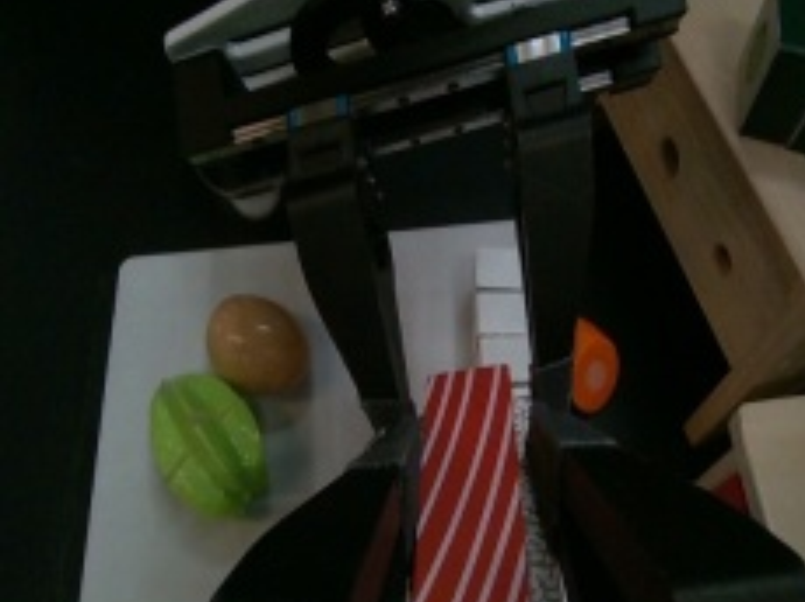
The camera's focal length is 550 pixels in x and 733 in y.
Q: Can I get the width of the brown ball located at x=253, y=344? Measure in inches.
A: Approx. 2.1 inches.
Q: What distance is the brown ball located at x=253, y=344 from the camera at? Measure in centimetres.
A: Approx. 30.6 centimetres.
